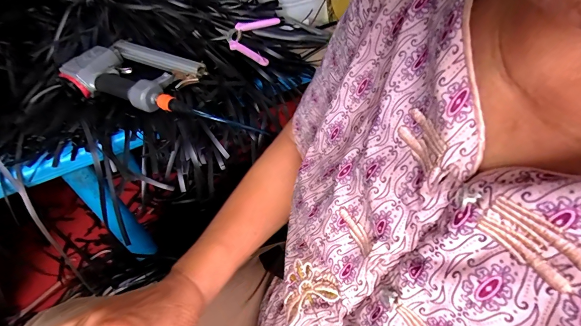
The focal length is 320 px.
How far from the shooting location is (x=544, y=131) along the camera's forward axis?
0.13 m

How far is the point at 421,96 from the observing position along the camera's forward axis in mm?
175

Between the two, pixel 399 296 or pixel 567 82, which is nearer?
pixel 567 82

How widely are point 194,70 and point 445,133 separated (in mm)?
552

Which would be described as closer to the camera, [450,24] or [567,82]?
[567,82]

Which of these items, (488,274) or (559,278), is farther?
(488,274)

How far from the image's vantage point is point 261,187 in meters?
0.36

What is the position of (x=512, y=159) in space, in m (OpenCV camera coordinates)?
(0.098, -0.002, 0.140)

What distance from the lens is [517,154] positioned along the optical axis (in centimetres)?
13.9

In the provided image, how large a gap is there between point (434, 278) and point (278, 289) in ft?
0.69

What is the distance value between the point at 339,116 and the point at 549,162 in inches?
5.69

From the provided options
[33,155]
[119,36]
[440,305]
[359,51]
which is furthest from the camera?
[119,36]

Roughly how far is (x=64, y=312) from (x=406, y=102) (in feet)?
1.40

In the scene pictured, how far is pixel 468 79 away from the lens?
14.5cm

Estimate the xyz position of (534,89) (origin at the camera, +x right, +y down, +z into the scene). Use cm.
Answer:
(10.0, -3.0, 13.1)

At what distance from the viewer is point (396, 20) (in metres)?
0.21

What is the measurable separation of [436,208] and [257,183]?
0.759 ft

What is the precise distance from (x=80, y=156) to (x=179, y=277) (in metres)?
0.39

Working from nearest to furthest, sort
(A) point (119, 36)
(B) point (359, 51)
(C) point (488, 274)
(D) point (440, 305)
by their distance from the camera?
(C) point (488, 274) < (D) point (440, 305) < (B) point (359, 51) < (A) point (119, 36)

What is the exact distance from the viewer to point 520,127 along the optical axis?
0.14 m

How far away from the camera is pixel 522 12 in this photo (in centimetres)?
13.1

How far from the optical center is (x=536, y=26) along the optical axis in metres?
0.12

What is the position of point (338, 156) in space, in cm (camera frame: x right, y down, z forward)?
(3.8, -0.5, 25.3)
